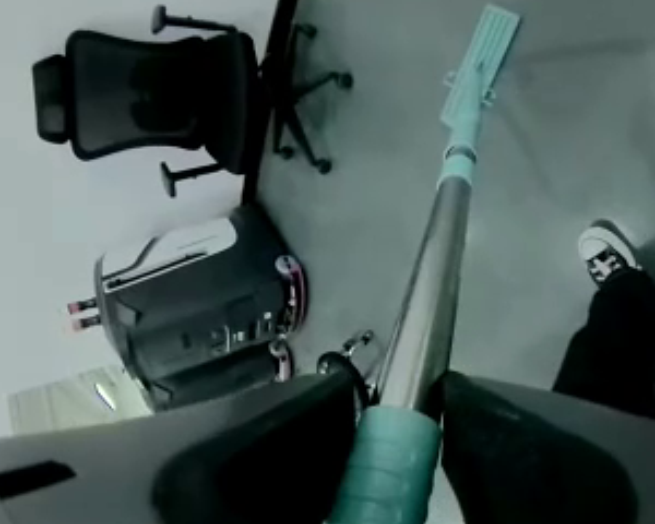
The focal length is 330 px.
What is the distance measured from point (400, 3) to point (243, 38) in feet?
1.78

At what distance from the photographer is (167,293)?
5.534 ft

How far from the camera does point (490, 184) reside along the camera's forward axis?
0.82 metres

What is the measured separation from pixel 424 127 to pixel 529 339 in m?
0.73

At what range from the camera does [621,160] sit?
51.5cm

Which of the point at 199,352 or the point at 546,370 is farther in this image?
the point at 199,352

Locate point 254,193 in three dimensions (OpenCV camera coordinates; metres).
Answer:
(-0.501, -0.452, 2.229)

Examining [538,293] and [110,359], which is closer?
[538,293]

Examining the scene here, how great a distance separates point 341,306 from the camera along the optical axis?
1.68 meters

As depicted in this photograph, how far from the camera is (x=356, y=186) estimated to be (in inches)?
52.07

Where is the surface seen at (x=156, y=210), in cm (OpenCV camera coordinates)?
(-99.1, -26.8, 185.7)

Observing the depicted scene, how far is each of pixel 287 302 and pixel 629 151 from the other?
1743 mm

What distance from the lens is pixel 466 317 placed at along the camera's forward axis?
3.375ft

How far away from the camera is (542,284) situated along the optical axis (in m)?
0.77

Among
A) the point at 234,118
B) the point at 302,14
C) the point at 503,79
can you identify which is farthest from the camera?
the point at 302,14

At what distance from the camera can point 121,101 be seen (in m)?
1.23

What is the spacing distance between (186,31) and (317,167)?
844mm

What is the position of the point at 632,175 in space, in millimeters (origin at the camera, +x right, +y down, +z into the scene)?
(645, -167, 505)

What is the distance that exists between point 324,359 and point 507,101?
129.0cm

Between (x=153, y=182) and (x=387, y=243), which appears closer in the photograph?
(x=387, y=243)

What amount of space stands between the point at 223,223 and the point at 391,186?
1214mm

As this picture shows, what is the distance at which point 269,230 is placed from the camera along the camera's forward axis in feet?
6.73

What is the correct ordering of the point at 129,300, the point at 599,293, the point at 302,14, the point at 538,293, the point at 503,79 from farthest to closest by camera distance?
the point at 129,300 > the point at 302,14 > the point at 538,293 > the point at 503,79 > the point at 599,293
